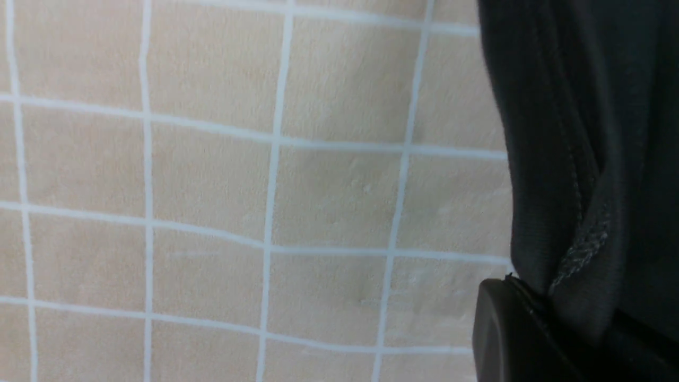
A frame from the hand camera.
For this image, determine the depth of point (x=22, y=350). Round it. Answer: Roughly 21 cm.
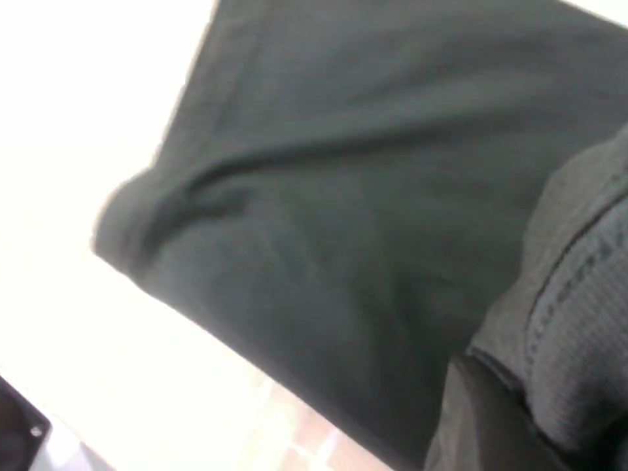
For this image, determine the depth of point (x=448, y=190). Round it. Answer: Roughly 30 cm.
